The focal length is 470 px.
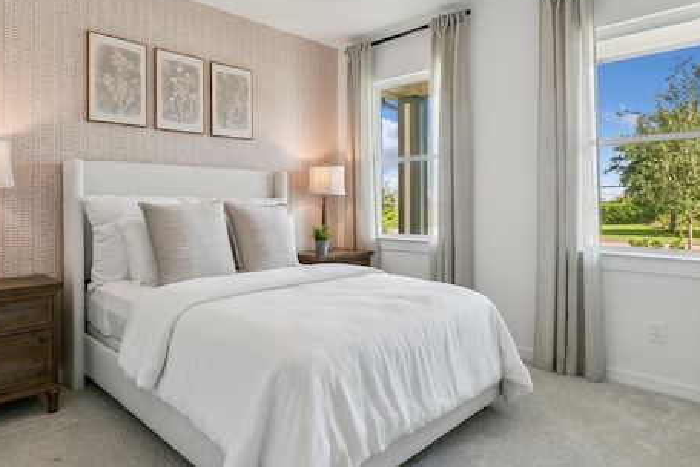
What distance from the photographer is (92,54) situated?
9.64 ft

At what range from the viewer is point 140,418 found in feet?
7.41

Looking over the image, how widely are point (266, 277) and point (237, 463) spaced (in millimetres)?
1207

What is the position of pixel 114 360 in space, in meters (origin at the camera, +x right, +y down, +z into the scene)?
(-1.25, 0.67, 2.47)

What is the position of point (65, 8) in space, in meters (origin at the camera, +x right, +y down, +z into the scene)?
(-1.80, -1.42, 2.81)

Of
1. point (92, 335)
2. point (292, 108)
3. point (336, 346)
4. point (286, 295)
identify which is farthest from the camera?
point (292, 108)

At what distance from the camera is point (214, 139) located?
3.68 metres

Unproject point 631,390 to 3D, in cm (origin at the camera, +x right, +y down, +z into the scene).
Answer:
(167, 93, 297)

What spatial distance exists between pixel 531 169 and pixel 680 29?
3.83 ft

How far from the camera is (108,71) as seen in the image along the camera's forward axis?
9.91 ft

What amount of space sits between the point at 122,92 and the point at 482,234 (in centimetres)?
282

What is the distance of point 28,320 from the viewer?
2.37 m

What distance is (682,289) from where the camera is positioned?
2882 millimetres

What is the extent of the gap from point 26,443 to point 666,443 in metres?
2.96

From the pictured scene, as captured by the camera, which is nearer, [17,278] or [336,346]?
[336,346]

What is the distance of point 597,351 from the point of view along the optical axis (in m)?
3.08

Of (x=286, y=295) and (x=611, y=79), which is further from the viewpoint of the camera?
(x=611, y=79)

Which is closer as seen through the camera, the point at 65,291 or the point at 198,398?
the point at 198,398

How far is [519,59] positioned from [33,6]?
322 cm

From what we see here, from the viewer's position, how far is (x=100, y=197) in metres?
2.85

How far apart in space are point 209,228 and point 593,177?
7.98 ft

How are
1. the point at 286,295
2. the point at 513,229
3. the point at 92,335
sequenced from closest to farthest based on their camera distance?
the point at 286,295
the point at 92,335
the point at 513,229

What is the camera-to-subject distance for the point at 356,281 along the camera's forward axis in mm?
2675
